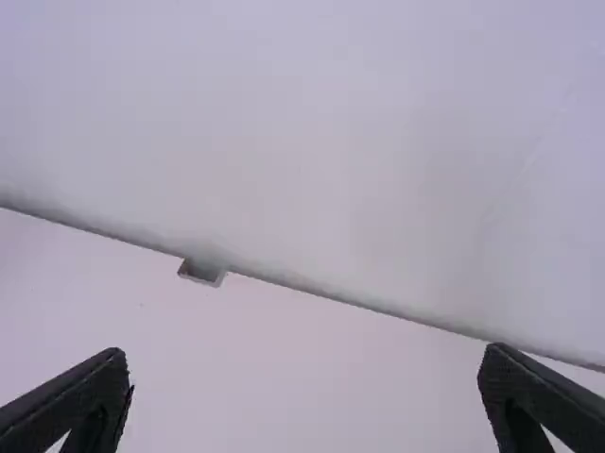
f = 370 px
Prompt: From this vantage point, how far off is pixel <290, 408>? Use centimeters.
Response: 42.6 cm, roughly.

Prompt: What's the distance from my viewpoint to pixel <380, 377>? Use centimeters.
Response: Close to 46.1 cm.

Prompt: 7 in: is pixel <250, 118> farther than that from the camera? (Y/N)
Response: Y

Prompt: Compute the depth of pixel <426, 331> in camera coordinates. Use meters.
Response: 0.512 m or so.

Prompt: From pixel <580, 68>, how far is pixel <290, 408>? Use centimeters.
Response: My estimate is 42.2 cm.

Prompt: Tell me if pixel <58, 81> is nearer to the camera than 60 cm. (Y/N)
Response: Y

